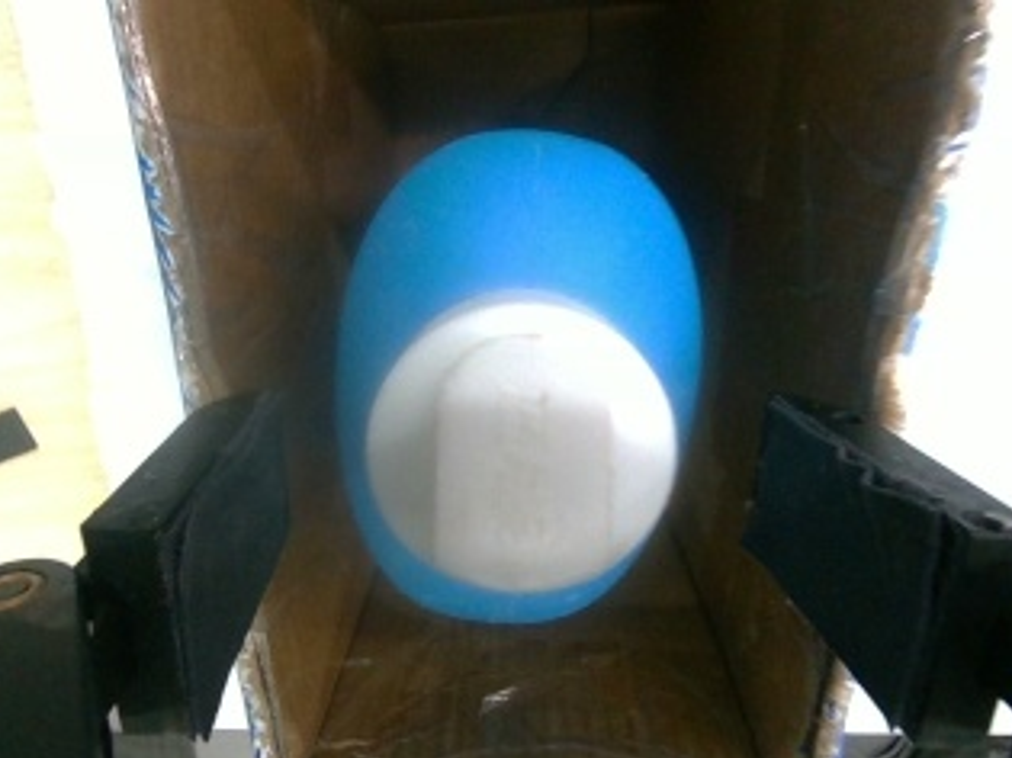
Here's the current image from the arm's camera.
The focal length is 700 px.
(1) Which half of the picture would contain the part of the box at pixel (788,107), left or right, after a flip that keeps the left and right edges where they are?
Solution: Right.
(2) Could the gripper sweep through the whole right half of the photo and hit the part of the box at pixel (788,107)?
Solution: Yes.
